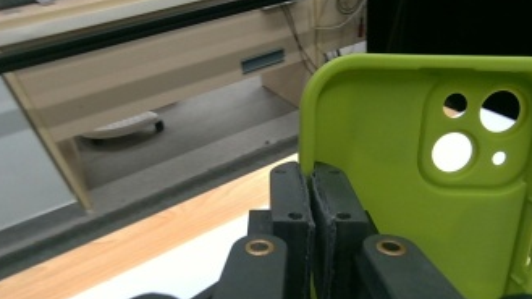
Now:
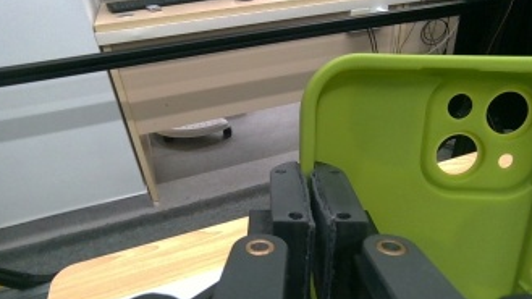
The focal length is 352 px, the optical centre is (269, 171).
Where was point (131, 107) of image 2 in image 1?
[40, 113]
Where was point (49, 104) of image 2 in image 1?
out of view
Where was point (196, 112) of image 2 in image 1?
[115, 109]
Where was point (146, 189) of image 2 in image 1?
[75, 199]
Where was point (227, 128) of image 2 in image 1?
[158, 121]
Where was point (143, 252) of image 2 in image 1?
[28, 278]
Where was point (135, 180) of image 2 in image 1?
[60, 190]
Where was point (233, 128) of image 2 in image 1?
[165, 120]
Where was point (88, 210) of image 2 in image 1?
[12, 230]
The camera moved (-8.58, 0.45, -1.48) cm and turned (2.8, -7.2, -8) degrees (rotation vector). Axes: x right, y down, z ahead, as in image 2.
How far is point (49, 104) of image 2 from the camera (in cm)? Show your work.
Same point in image 1: out of view, so can't triangulate
Estimated depth ≈ 118.3 cm
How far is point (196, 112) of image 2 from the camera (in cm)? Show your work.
Same point in image 1: (115, 109)
Lens distortion: small
Without the rotation = (115, 109) rotated by (-2.8, 7.2, 8) degrees = (174, 112)
Disparity in x = 174 − 196 = -22 px
Pixels from centre = 174 − 269 = -95 px
Depth = (focal length × move right − pixels from centre × move ahead) ÷ disparity = (352 × (-8.58) − (-95) × (-1.48)) ÷ (-22) = (-3020.16 − 140.6) ÷ (-22) = -3160.76 ÷ (-22) = 143.7 cm
